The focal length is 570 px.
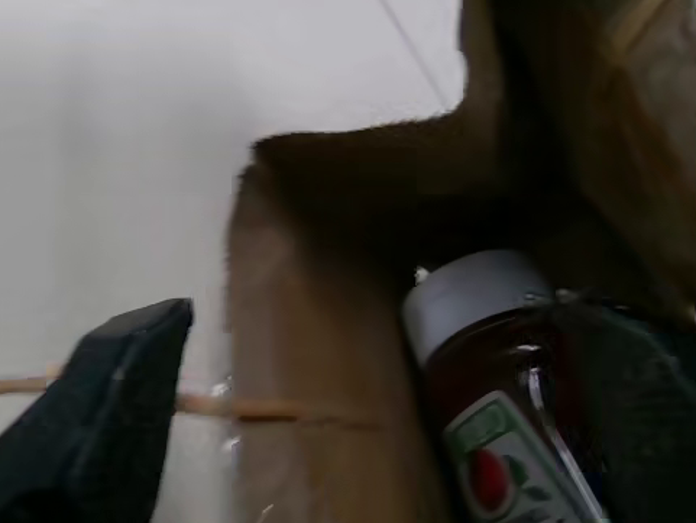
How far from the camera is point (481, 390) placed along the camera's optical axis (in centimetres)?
13.7

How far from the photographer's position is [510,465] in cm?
12.9

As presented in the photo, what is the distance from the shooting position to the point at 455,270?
0.493 feet

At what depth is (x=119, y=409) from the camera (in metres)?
0.064

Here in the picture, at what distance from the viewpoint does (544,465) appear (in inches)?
4.89

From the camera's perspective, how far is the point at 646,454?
73 millimetres

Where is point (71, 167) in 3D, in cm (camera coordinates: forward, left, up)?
(20.5, 10.2, 3.5)

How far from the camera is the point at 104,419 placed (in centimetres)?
6.1

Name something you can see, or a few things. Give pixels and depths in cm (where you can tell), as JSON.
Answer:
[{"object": "white cap", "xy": [481, 296]}, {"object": "red bottle", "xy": [511, 496], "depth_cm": 12.7}]

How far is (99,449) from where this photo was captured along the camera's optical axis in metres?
0.059
